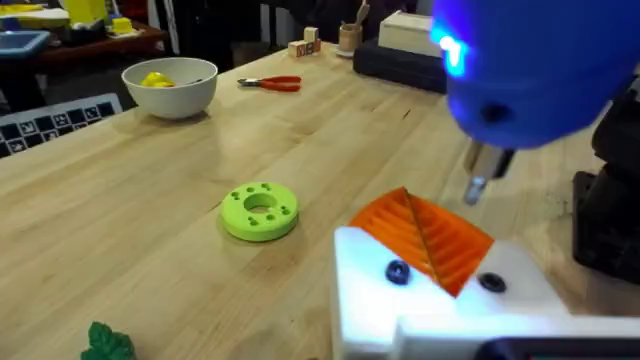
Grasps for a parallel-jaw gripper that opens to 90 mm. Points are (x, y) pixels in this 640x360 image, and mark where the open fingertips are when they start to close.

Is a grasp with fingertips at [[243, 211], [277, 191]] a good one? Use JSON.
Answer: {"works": false, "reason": "finger_hits_object"}

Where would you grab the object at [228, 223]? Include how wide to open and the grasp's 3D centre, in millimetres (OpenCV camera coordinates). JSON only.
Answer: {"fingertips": [[261, 211], [286, 247]], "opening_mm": 65, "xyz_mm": [-49, 50, 408]}

